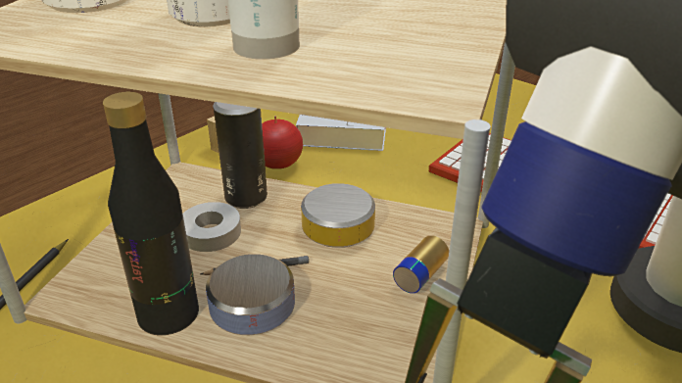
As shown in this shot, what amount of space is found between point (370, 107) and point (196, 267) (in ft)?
1.211

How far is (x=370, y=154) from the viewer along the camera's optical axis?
2.899 feet

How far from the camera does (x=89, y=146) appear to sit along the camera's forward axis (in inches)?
101.07

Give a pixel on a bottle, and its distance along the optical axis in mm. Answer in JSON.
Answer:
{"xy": [148, 223], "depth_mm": 515}

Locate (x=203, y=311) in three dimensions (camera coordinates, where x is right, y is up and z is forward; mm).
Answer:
(-136, -118, 614)

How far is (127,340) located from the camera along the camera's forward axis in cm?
58.2

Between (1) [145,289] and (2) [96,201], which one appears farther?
(2) [96,201]

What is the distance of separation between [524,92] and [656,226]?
397mm

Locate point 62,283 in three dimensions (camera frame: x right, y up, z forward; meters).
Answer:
(-0.292, -0.096, 0.646)

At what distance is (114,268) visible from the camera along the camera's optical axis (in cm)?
66.5

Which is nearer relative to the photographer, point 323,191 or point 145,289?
point 145,289

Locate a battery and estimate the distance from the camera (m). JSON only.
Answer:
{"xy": [420, 263], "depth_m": 0.625}

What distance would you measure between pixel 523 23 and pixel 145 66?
0.837 feet

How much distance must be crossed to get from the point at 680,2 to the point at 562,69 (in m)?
0.055

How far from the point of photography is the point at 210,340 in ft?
1.911

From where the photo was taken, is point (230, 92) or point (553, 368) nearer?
point (553, 368)

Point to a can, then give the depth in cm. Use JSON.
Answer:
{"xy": [241, 154], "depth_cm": 70.9}

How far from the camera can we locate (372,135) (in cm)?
88.1

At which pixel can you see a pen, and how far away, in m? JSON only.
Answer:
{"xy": [21, 283], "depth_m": 0.648}

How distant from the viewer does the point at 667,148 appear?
0.875ft

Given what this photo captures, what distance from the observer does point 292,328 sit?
0.595 m
